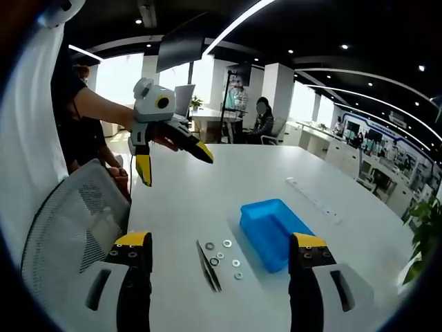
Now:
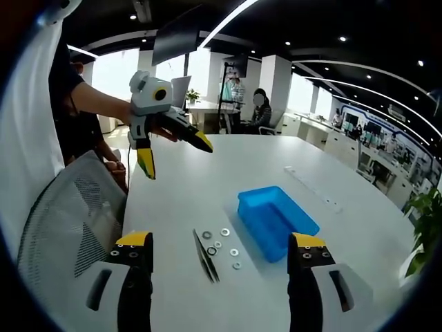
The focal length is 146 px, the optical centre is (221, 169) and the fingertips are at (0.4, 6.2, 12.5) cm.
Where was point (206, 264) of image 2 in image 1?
[209, 274]
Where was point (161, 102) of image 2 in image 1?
[164, 110]
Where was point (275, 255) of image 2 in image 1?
[276, 266]
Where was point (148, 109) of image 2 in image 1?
[150, 116]
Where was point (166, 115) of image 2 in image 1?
[168, 124]
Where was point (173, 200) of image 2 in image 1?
[175, 209]
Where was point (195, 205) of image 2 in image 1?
[198, 215]
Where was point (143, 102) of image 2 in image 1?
[146, 109]
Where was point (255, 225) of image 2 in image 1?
[257, 237]
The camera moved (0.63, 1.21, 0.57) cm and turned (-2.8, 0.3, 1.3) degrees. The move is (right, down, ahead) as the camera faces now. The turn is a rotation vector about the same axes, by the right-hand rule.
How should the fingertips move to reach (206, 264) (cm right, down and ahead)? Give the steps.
Same point in image 1: (209, 274)
Lens distortion: too large to triangulate
Estimated depth ≈ 21.5 cm
Right of the camera ≈ -2.7 cm
Down from the camera ≈ 16.5 cm
Offset = (right, down, depth) − fingertips = (-2.7, 16.5, 21.5) − (0.4, 6.2, 12.5) = (-3.1, 10.3, 9.0) cm
Would closing now pinch that exact spot? no
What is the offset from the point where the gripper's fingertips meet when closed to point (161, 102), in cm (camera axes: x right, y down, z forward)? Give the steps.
Same point in image 1: (164, 110)
Lens distortion: too large to triangulate
Estimated depth ≈ 22.8 cm
Right of the camera ≈ -10.8 cm
Down from the camera ≈ -12.1 cm
Offset = (right, down, depth) − fingertips = (-10.8, -12.1, 22.8) − (0.4, 6.2, 12.5) = (-11.2, -18.3, 10.3) cm
Would closing now pinch that exact spot? no
